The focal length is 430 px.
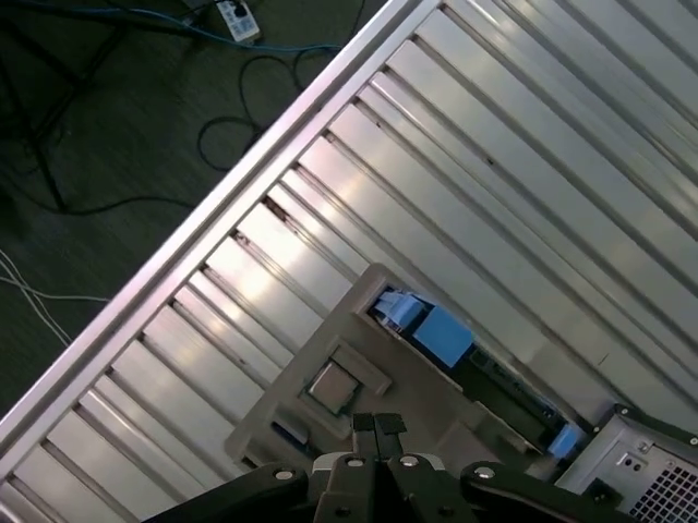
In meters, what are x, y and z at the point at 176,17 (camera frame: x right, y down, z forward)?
(-0.472, -0.690, 1.187)

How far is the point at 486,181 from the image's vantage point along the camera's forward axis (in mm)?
388

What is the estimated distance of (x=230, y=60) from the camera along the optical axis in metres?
1.23

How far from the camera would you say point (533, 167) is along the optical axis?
39.0 cm

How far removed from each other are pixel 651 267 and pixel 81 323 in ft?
4.25

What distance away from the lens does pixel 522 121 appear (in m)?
0.39

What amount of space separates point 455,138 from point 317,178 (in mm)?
129

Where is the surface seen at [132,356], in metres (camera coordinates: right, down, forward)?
(-0.185, 0.078, 0.371)

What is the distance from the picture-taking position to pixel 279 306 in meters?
0.38

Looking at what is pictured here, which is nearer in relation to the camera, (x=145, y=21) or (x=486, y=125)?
(x=486, y=125)

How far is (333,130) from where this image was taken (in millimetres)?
385

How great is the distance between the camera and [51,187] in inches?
46.17

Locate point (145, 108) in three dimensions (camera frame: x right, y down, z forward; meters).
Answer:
(-0.566, -0.446, 1.210)

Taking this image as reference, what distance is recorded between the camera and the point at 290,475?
111 mm

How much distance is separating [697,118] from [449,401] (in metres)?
0.35

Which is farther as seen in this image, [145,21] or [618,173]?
[145,21]

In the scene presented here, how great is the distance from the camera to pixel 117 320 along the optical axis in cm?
37.3

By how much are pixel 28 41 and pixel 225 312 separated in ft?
3.49

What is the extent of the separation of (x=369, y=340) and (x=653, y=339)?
0.26 meters

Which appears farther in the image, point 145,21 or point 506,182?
point 145,21

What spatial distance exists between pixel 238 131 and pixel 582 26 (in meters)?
0.99
